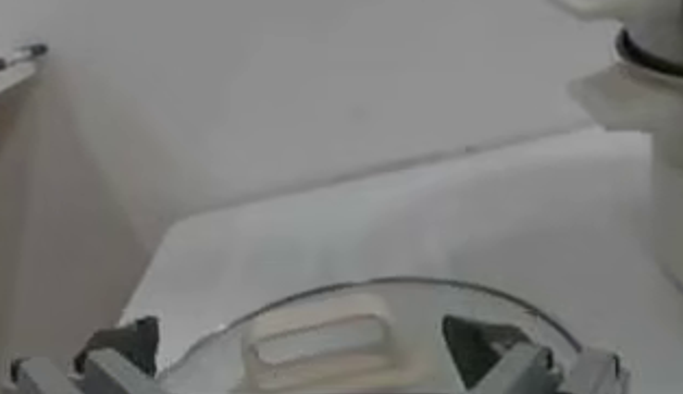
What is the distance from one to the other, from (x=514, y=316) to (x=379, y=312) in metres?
0.121

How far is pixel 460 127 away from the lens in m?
0.763

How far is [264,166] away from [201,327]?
0.259m

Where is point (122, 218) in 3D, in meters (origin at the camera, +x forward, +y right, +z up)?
(0.804, -0.252, -0.025)

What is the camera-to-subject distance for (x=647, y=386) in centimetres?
39.6

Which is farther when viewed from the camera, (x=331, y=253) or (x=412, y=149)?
(x=412, y=149)

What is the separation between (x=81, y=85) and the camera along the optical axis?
0.745 metres

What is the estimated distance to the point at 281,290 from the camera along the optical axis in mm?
587

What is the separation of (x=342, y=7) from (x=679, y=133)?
1.329ft

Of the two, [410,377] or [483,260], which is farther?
[483,260]

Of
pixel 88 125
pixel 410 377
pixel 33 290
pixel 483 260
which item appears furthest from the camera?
pixel 33 290

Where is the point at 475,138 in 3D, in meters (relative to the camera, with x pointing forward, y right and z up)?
(0.766, 0.136, 0.062)

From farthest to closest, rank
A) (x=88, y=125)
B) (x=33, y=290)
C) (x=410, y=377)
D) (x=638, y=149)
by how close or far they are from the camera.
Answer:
(x=33, y=290) > (x=88, y=125) > (x=638, y=149) > (x=410, y=377)

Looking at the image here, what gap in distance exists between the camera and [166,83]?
74.5 cm

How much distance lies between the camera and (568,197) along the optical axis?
620 mm

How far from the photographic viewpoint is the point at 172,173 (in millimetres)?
783

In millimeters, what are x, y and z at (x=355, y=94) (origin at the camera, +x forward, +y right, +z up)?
(750, 12, 107)

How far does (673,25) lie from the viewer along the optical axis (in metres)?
0.367

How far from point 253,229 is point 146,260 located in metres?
0.179

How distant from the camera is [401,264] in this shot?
58.0 centimetres

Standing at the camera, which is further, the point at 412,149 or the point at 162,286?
the point at 412,149

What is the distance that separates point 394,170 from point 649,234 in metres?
0.297

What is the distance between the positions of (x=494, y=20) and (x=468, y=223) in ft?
0.734
